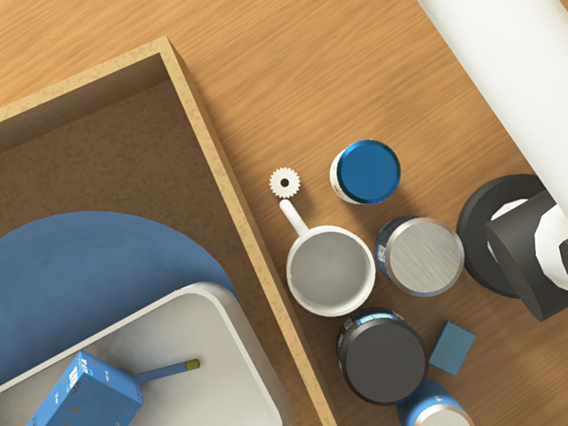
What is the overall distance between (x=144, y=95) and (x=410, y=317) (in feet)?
1.059

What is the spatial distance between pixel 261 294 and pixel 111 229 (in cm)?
20.8

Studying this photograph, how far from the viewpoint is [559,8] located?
0.640 metres

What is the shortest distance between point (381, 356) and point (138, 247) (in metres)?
0.222

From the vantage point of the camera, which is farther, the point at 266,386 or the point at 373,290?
the point at 373,290

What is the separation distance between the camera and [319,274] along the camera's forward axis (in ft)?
3.465

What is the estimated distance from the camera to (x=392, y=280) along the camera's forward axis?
3.095ft

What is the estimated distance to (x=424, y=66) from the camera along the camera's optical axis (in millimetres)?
1058

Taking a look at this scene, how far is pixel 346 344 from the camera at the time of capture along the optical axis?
0.954 meters

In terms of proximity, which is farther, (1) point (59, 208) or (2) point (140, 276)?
(1) point (59, 208)

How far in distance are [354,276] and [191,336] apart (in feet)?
0.634

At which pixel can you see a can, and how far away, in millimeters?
[419, 255], 938 millimeters

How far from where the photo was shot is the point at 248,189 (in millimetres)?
1059

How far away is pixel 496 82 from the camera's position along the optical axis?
0.640 metres

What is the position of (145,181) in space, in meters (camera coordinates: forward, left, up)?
(1.056, 0.129, 0.029)

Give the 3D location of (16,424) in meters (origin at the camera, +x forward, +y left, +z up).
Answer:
(0.967, 0.227, -0.180)

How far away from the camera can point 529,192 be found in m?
1.024
